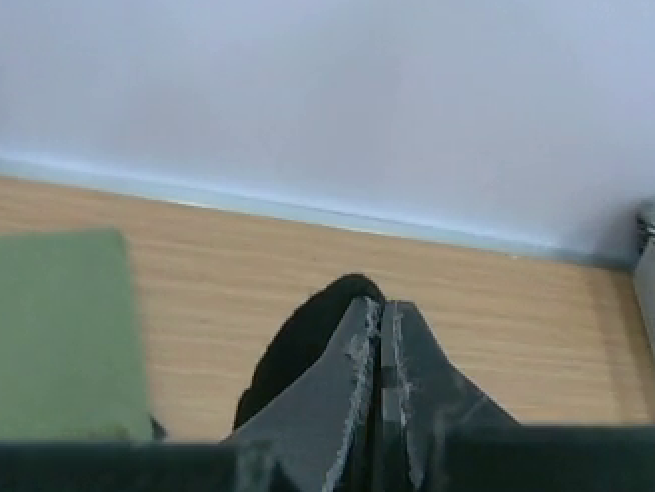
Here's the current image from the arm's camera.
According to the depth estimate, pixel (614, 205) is 973 mm from the camera.
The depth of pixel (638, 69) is 799 mm.
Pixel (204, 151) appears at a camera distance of 862 mm.
